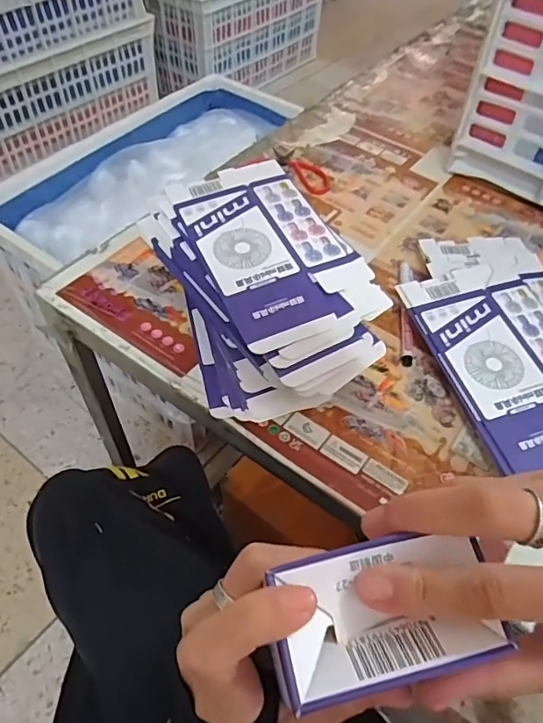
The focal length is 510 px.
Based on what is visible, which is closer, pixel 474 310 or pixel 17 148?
pixel 474 310

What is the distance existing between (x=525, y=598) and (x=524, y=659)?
3.9cm

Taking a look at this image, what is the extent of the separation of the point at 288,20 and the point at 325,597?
8.788 ft

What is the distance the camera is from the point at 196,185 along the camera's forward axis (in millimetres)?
506

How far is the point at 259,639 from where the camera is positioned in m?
0.163

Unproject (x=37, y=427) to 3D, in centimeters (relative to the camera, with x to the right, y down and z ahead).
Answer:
(-56.3, 15.9, 122.4)

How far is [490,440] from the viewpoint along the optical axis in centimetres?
41.9

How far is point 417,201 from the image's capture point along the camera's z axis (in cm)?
66.2

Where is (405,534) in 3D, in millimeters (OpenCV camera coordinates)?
(50, 65, 190)

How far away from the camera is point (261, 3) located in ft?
7.013

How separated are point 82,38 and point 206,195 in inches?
58.91

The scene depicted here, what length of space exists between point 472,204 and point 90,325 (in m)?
0.489

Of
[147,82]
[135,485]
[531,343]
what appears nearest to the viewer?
[531,343]

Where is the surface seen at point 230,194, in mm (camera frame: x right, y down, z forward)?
(-40, -164, 504)

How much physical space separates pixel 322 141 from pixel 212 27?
63.83 inches

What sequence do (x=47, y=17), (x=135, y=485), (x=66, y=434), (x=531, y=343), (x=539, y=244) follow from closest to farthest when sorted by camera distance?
(x=531, y=343)
(x=135, y=485)
(x=539, y=244)
(x=66, y=434)
(x=47, y=17)

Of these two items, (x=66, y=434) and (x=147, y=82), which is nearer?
(x=66, y=434)

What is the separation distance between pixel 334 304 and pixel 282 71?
2.407 metres

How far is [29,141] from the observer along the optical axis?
1.636 meters

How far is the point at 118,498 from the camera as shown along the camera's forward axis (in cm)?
48.7

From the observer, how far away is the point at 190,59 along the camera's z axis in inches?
81.24

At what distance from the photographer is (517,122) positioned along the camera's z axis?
24.34 inches

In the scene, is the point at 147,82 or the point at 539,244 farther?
the point at 147,82
